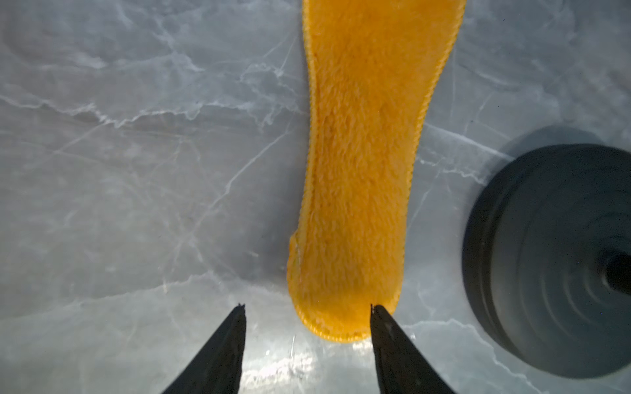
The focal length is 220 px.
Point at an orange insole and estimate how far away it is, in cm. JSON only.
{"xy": [358, 153], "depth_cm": 10.7}
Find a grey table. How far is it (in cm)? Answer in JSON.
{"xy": [136, 170], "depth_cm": 11.1}
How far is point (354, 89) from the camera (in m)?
0.107
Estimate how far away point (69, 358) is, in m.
0.112
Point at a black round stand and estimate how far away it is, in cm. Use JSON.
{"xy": [546, 256], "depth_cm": 11.0}
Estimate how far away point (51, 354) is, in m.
0.111
